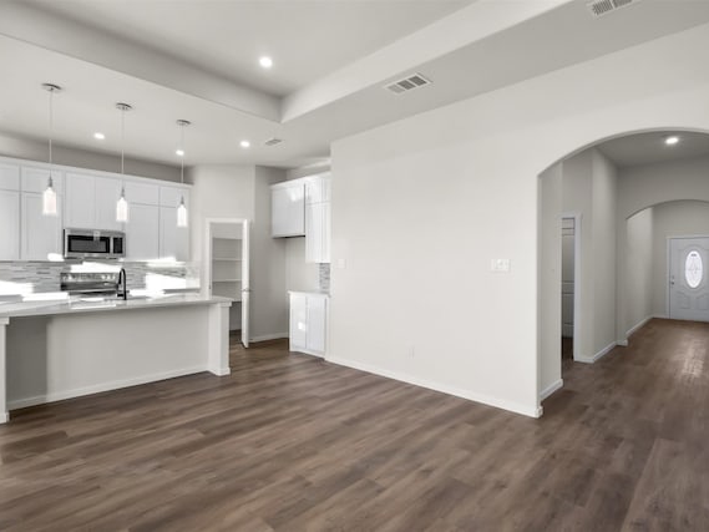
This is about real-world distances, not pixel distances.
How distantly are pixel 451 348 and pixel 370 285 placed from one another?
1309 millimetres

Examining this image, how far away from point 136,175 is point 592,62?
647cm

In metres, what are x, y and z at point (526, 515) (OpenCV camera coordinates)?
(0.94, 1.36, 2.18)

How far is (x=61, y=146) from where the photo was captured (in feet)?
19.0

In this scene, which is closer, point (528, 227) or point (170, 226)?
point (528, 227)

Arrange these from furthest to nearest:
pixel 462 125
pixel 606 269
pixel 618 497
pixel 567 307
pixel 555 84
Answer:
pixel 567 307, pixel 606 269, pixel 462 125, pixel 555 84, pixel 618 497

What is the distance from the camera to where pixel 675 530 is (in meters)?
2.07

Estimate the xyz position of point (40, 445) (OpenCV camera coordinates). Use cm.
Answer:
(-230, 131, 293)

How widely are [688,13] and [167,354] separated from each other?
5.46 metres

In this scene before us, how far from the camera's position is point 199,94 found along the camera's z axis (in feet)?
13.1

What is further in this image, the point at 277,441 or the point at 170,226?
the point at 170,226

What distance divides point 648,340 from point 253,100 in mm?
7485

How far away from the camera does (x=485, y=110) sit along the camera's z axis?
387cm

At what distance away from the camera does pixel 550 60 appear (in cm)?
322

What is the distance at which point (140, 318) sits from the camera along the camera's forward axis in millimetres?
4371

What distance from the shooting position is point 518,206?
12.0ft

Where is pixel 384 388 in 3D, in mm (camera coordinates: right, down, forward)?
(325, 1322, 4335)

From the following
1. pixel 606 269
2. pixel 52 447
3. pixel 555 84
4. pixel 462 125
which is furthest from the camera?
pixel 606 269

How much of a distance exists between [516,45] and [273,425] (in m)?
3.55

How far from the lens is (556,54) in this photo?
3128mm

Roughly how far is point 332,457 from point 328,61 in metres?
3.42

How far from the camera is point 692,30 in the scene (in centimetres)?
277
